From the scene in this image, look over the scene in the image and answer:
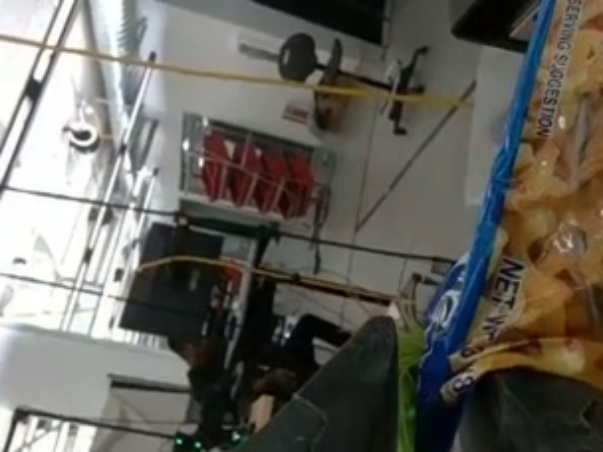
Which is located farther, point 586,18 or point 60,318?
point 60,318

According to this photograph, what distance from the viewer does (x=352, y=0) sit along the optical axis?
5.958 m

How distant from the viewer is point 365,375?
8.1 cm

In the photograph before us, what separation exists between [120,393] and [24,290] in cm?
87.9

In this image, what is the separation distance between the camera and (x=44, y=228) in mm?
4272

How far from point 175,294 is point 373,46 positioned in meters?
3.721

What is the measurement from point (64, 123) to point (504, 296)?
4.880 metres

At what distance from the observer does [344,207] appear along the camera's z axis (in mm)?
5469

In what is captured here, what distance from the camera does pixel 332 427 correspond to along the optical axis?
67 mm

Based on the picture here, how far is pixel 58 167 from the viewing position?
453.7cm

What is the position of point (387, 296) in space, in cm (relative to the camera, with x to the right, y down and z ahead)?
(47.8, 38.5, 348.9)

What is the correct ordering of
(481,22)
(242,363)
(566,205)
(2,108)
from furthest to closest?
(2,108)
(242,363)
(481,22)
(566,205)

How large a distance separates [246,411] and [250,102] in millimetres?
3293

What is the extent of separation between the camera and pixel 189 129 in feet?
17.749

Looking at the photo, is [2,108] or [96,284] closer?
[2,108]

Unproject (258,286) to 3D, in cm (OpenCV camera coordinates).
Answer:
(-19.5, 28.9, 310.7)

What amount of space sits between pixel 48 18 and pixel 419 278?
291.1cm

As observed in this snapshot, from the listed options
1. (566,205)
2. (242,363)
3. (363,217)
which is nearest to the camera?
(566,205)

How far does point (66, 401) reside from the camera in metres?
3.869

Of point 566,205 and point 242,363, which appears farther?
point 242,363

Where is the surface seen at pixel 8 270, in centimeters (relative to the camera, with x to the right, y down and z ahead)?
(-175.6, 27.2, 408.1)

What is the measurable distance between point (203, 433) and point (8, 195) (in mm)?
2104

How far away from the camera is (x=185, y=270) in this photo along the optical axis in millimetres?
3082
